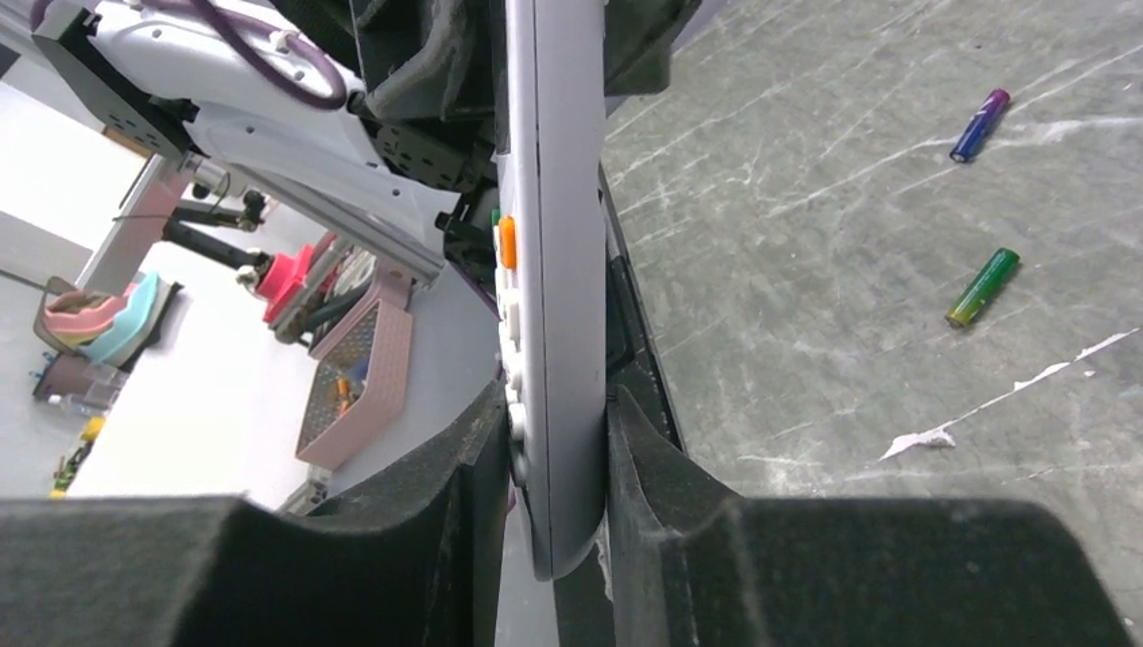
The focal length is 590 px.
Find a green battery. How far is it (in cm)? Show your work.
Pixel: (998, 270)
Edge pixels: (953, 326), (1013, 252)
Size in the image = √((1013 − 953)² + (326 − 252)²) = 95 px
Actual size ≈ 4.5 cm
Depth = focal length × actual size / size in the image = 590 × 4.5 / 95 = 27.9 cm
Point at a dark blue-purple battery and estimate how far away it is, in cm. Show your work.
Pixel: (985, 117)
Edge pixels: (957, 162), (1004, 90)
Size in the image = √((1004 − 957)² + (162 − 90)²) = 86 px
Actual size ≈ 4.7 cm
Depth = focal length × actual size / size in the image = 590 × 4.7 / 86 = 32.2 cm
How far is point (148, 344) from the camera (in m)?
2.601
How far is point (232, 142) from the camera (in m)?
0.407
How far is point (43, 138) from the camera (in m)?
2.506
